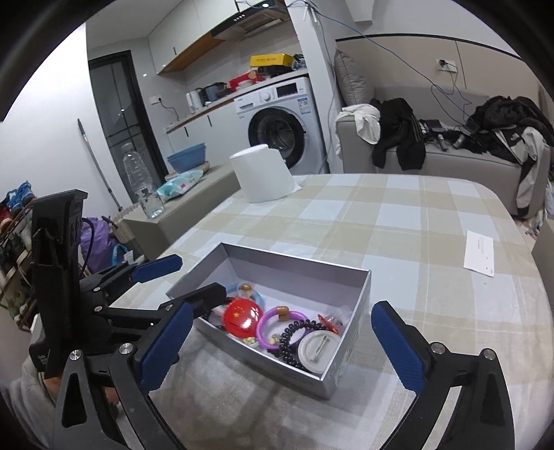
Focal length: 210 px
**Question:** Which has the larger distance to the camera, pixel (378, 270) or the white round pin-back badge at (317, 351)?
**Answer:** pixel (378, 270)

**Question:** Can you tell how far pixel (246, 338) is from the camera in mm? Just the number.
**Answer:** 194

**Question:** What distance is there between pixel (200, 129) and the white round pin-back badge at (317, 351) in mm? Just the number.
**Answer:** 2100

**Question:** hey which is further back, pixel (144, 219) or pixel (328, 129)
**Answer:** pixel (328, 129)

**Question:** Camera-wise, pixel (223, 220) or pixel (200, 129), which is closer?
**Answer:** pixel (223, 220)

